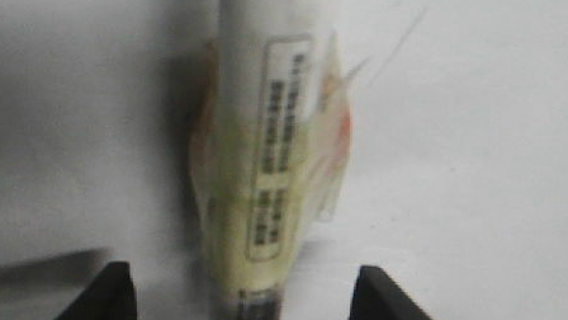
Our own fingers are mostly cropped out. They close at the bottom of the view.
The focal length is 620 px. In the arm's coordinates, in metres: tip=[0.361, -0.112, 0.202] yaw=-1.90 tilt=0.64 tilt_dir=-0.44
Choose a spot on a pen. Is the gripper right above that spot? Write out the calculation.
Pen: at (270, 136)
Where the gripper would land: (245, 309)
Gap right in the picture ≈ -0.001 m
Gap up in the picture ≈ 0.024 m
Picture right, in the arm's axes = (cos(yaw), sin(yaw)) = (cos(-1.90), sin(-1.90)) = (-0.323, -0.946)
Picture up, in the arm's axes = (-sin(yaw), cos(yaw)) = (0.946, -0.323)
Move = gap right × picture right + gap up × picture up = -0.001 × (-0.323, -0.946) + 0.024 × (0.946, -0.323) = (0.023, -0.007) m
New position = tip + move = (0.361, -0.112) + (0.023, -0.007) = (0.384, -0.119) m
Length of the move = √(0.023² + (-0.007)²) = 0.024 m
Lined up (within 0.02 m)? 0.024 ≥ 0.02, so no
